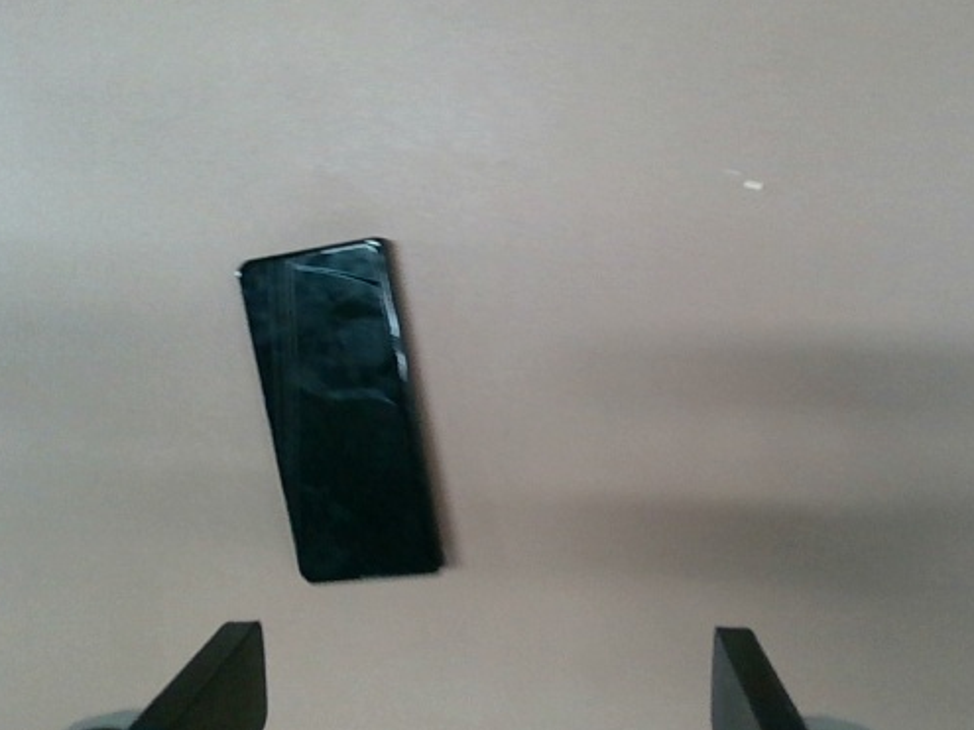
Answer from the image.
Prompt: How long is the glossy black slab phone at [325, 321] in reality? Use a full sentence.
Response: Along its longest axis, the glossy black slab phone at [325, 321] measures 0.158 m.

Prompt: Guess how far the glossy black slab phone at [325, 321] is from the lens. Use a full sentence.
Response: The glossy black slab phone at [325, 321] has a depth from the camera of 0.351 m.

